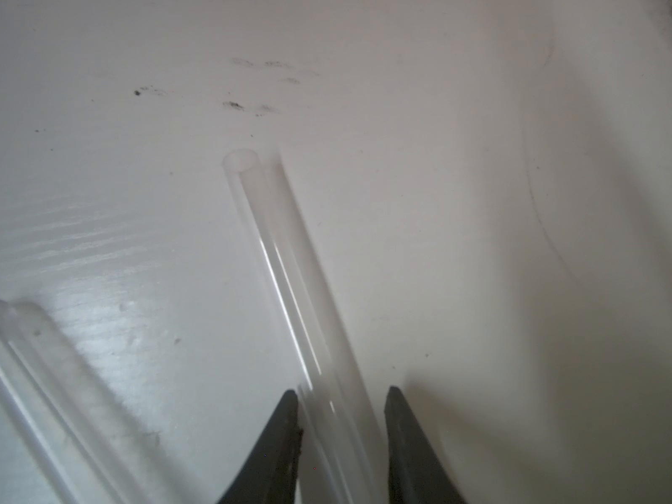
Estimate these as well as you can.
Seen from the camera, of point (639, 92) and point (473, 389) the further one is point (639, 92).
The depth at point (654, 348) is 11.8 centimetres.
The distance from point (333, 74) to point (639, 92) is 17.2 centimetres.
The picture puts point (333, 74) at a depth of 14.2 centimetres.
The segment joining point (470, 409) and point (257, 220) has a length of 10.8 centimetres.
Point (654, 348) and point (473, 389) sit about 8.1 centimetres from each other.
